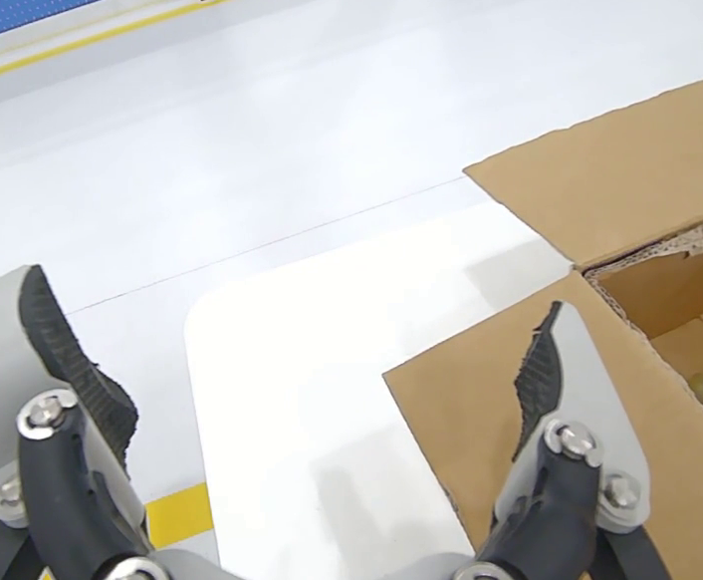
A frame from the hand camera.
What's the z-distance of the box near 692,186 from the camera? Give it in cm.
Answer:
29.5 cm or so.
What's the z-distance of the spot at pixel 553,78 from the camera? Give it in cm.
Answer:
174.0 cm or so.
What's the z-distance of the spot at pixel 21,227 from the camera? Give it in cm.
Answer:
148.3 cm or so.
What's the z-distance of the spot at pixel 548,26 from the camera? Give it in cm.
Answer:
194.3 cm or so.
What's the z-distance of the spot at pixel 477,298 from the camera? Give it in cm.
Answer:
45.6 cm or so.
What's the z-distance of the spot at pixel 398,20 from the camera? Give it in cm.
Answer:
207.9 cm or so.
